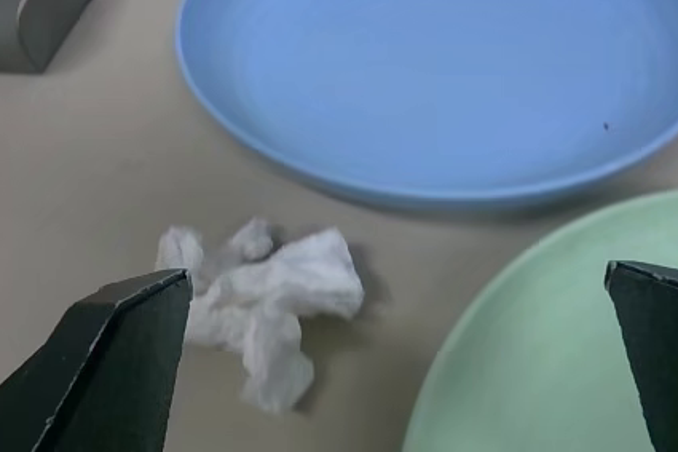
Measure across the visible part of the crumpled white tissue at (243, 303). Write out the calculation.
Physical size ~ 4.1 cm
Edges: (203, 346), (309, 235)
Size in pixels = sqrt((309 - 203)**2 + (346 - 235)**2) = 153 px
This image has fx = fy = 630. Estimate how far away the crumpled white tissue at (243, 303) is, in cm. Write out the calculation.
Depth = focal length * physical size / size in pixels = 630 * 4.1 / 153 = 16.9 cm
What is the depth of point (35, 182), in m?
0.210
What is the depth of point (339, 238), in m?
0.174
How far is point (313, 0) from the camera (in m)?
0.261
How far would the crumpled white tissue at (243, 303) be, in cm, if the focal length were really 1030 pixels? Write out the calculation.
Depth = focal length * physical size / size in pixels = 1030 * 4.1 / 153 = 27.6 cm
